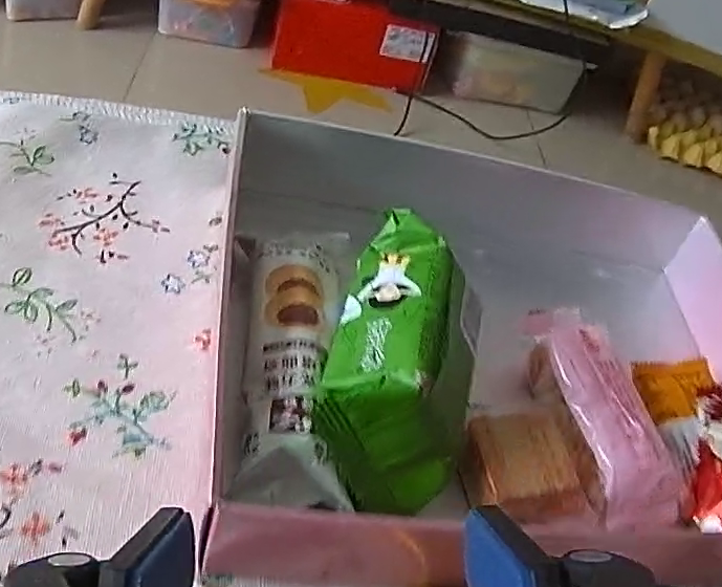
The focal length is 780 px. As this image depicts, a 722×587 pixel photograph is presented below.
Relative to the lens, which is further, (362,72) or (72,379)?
(362,72)

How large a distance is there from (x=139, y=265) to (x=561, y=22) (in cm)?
90.1

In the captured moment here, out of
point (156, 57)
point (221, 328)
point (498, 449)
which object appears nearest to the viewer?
point (221, 328)

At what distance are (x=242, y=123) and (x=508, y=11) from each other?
81.6cm

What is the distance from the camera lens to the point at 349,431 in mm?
230

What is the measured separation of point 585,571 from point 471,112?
107.3cm

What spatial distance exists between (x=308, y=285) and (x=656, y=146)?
1.069 metres

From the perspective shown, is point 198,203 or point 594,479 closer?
point 594,479

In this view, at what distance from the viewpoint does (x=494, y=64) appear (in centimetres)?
110.3

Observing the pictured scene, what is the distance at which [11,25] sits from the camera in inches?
40.06

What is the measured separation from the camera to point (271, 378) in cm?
25.1

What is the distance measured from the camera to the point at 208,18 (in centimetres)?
104.6

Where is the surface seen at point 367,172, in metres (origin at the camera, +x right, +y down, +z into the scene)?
(0.003, -0.055, 0.355)

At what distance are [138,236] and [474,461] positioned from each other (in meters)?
0.168

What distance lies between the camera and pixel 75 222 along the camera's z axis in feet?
1.048

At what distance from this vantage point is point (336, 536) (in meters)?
0.210

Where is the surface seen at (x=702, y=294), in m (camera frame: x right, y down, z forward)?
(0.177, -0.002, 0.378)

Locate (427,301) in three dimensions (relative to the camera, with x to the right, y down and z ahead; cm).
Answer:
(2.2, 0.3, 25.9)

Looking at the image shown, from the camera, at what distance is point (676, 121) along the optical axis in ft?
4.037

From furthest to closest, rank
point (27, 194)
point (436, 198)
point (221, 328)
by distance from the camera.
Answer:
1. point (436, 198)
2. point (27, 194)
3. point (221, 328)

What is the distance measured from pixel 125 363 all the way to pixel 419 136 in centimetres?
81.8

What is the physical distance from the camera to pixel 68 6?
1.036m

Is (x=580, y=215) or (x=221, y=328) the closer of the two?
(x=221, y=328)
